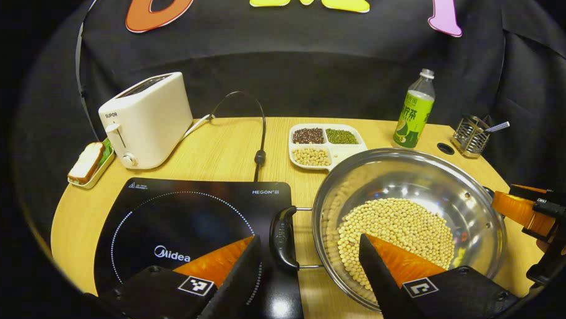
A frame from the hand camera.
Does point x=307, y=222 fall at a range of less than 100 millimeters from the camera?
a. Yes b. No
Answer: b
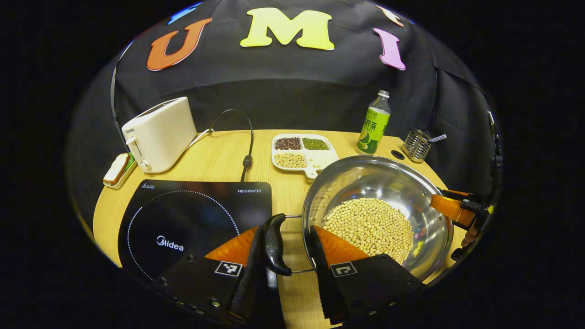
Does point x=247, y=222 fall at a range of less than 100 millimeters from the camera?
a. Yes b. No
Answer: b
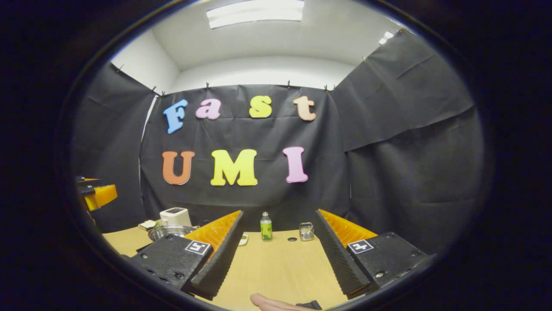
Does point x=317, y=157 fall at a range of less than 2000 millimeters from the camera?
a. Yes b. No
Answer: a
